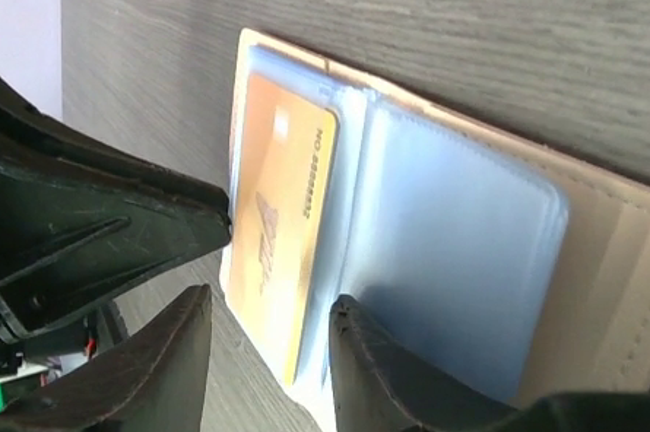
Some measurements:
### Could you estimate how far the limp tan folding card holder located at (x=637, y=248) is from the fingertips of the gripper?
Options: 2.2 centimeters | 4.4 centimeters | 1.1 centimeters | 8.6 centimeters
8.6 centimeters

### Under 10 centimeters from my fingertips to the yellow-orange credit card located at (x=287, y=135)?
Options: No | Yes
Yes

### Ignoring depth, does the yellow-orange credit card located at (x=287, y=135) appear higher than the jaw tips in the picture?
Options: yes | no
yes

